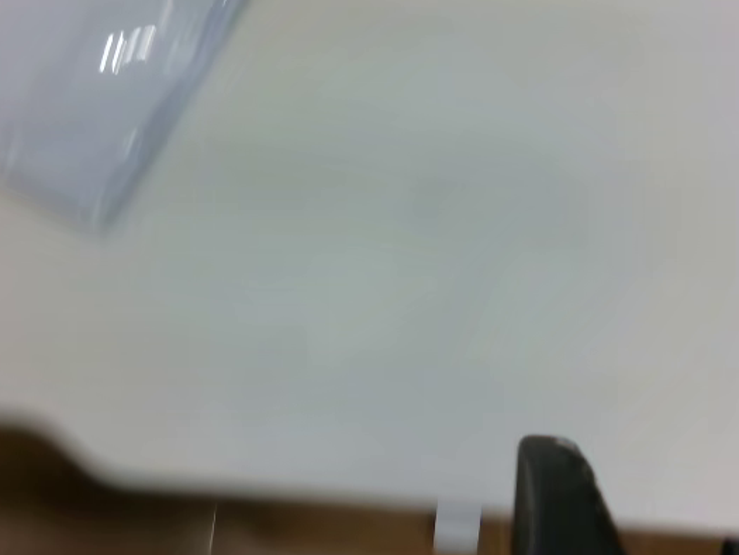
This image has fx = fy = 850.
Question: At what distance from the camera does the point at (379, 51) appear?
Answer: Around 49.7 cm

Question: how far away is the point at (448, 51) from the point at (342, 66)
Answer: Around 6.2 cm

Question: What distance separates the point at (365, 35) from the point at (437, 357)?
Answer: Around 19.2 cm

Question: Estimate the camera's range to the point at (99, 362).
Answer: Around 45.0 cm

